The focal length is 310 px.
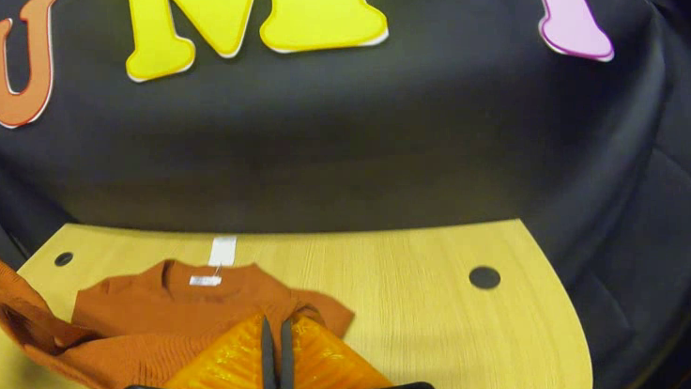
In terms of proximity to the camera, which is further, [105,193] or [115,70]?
[105,193]

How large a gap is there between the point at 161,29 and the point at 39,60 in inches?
11.03

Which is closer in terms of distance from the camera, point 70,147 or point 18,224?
point 70,147

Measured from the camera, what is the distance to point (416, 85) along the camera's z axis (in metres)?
0.371

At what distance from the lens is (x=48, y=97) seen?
31.1cm

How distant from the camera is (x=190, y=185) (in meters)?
0.461

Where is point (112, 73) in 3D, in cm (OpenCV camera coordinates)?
(-33.8, -21.0, 31.9)

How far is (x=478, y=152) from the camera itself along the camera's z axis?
17.63 inches

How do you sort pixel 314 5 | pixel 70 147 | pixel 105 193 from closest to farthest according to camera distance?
1. pixel 314 5
2. pixel 70 147
3. pixel 105 193

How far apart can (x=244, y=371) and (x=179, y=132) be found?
1.339 ft

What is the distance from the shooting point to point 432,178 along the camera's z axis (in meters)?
0.480

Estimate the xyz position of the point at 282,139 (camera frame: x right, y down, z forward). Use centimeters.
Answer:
(-8.7, -8.8, 41.1)

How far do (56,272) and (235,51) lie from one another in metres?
0.642

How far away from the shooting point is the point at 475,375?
300mm

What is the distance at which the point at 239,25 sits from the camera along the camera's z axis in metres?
0.308

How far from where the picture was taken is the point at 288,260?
20.31 inches

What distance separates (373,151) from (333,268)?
22.7 cm

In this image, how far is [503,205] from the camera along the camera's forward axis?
21.09 inches

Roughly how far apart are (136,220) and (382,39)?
60.4 centimetres

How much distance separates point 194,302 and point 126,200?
0.277m

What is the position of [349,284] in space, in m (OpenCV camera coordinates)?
(0.012, 0.161, 0.466)

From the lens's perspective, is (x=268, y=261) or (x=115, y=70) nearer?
(x=115, y=70)

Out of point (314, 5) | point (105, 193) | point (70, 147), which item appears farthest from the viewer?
point (105, 193)
